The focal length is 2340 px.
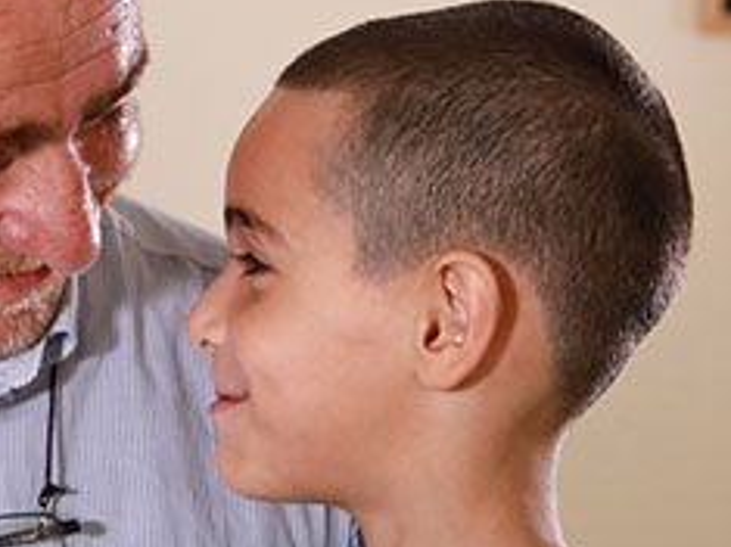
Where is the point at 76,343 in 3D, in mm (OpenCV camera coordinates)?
(-194, 47, 1575)

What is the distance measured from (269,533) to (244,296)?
0.19m

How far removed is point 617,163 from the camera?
1487 mm

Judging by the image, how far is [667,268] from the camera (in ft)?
5.02

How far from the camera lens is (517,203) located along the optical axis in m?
1.47

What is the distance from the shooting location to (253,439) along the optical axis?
58.2 inches

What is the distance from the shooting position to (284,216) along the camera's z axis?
151cm

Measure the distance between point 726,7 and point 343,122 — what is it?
1.53m

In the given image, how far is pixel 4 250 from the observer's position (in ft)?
4.77

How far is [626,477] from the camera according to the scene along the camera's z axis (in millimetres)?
2963

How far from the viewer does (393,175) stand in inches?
58.2

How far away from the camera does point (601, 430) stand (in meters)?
2.95

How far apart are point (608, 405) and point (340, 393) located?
4.92 ft

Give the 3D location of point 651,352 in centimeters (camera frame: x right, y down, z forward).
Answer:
(35, 10, 297)

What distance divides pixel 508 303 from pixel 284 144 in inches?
7.0

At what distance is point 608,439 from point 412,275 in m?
1.51

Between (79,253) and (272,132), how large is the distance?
18 centimetres

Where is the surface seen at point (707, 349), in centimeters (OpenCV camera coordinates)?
(42, 9, 299)
